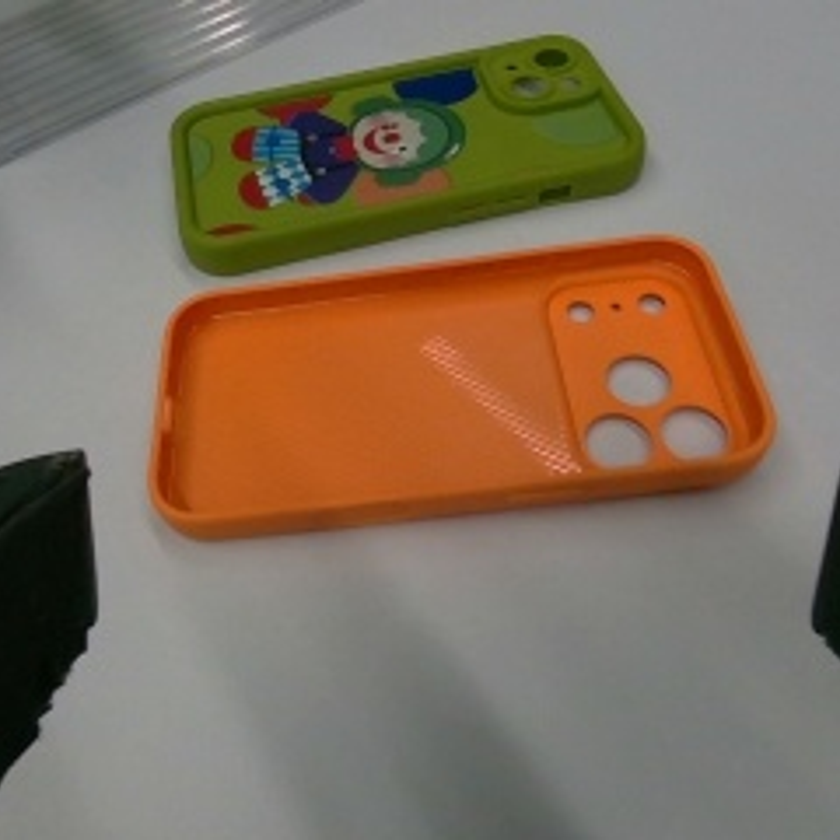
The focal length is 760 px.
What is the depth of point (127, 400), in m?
0.217
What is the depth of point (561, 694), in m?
0.163
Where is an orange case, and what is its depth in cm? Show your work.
Position in the image: (533, 376)
Opposite edges: (156, 419), (751, 353)
Apparent size = √((751 - 156)² + (419 - 353)²) = 599 px
True size ≈ 15.7 cm
Distance from the camera = focal length × true size / apparent size = 760 × 15.7 / 599 = 19.9 cm
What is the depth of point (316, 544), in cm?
18.8
